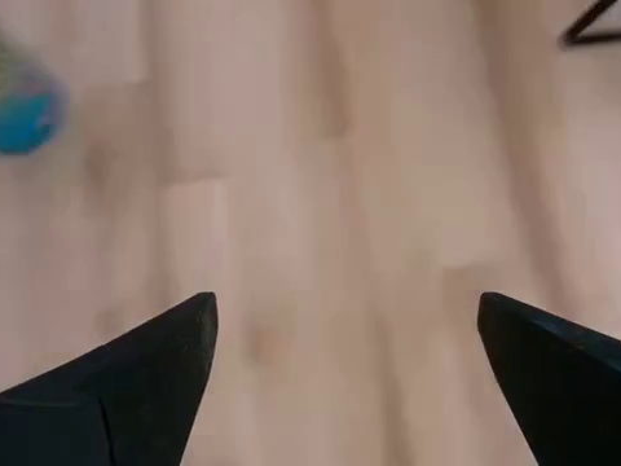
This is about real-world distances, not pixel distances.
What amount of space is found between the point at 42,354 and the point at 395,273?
0.231 metres

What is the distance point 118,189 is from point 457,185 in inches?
9.28

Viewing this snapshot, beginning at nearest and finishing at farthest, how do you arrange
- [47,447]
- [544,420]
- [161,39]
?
1. [47,447]
2. [544,420]
3. [161,39]

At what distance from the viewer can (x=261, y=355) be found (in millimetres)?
269

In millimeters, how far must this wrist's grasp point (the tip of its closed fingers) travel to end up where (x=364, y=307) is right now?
176

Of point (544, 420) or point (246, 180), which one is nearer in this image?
point (544, 420)

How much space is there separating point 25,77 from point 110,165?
2.65 inches

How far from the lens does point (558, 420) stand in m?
0.077

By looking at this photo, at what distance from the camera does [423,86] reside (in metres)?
0.312

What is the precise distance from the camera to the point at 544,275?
0.296 metres

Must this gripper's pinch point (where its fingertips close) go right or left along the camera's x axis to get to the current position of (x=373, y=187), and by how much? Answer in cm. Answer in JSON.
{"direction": "right", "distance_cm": 3.3}

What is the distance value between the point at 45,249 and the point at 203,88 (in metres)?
0.150

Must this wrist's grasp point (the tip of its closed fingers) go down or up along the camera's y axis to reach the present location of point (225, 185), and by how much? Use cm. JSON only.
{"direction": "up", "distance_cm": 5.2}

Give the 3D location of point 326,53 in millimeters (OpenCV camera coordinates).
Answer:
(12, -133, 310)

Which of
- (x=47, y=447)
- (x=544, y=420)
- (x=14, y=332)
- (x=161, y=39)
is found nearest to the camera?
(x=47, y=447)

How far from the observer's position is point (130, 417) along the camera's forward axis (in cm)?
6.5

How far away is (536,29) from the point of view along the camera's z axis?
0.329 metres

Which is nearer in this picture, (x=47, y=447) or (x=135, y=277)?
(x=47, y=447)

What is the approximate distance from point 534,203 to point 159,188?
0.877ft

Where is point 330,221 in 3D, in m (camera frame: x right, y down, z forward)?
(0.014, -0.007, 0.289)

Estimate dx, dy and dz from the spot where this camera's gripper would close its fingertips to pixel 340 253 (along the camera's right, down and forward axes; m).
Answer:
(0.009, -0.006, 0.177)

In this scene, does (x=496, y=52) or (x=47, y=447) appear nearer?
(x=47, y=447)

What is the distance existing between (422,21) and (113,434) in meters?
0.344

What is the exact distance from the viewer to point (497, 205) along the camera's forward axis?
30.1 cm

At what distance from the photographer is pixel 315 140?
0.978 feet

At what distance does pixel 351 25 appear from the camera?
0.316 metres

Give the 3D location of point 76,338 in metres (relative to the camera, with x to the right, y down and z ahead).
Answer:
(-0.146, 0.066, 0.261)
